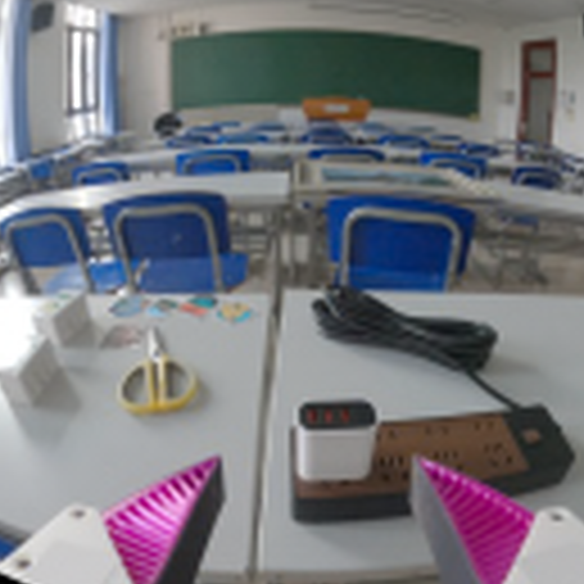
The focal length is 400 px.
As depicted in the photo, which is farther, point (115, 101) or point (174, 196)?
point (115, 101)

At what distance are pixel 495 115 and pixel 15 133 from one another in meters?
7.928

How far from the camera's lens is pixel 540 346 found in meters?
0.425

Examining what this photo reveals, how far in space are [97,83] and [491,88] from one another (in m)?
7.138

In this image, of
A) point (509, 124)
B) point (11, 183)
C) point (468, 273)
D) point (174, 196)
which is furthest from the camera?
point (509, 124)

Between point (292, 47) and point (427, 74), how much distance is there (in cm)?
248.2

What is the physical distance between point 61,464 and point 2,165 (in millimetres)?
4954

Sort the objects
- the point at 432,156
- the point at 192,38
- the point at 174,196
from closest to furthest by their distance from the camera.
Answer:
the point at 174,196, the point at 432,156, the point at 192,38

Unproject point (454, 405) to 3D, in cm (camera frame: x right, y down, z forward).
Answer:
(15.5, 10.7, 34.6)

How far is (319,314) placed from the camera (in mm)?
446

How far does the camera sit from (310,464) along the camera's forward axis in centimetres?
23.8

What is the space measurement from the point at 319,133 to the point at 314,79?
165.85 inches

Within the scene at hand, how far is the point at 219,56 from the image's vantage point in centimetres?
595.4

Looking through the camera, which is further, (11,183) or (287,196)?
(11,183)

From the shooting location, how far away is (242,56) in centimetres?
597.9

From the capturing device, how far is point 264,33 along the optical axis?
228.37 inches

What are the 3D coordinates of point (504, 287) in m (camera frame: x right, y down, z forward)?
(1.338, -0.044, 2.254)

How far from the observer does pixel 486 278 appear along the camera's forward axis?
234.3cm

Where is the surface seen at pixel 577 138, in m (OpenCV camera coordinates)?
(4.068, -2.342, 4.314)

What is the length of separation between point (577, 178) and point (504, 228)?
299.0 cm

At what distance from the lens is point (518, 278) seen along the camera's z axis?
2.378m

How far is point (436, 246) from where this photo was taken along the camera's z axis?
0.957 m
